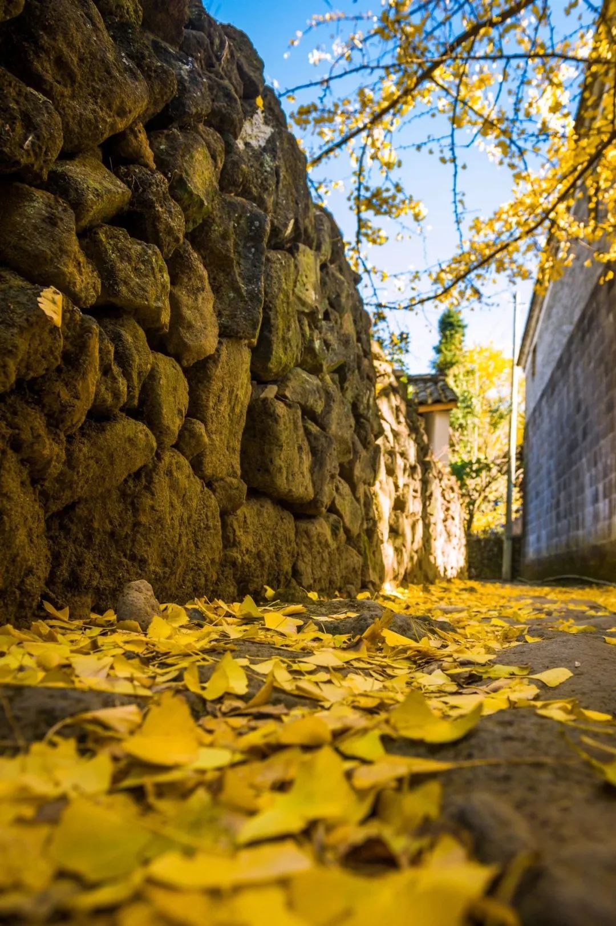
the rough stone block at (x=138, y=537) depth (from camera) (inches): 68.2
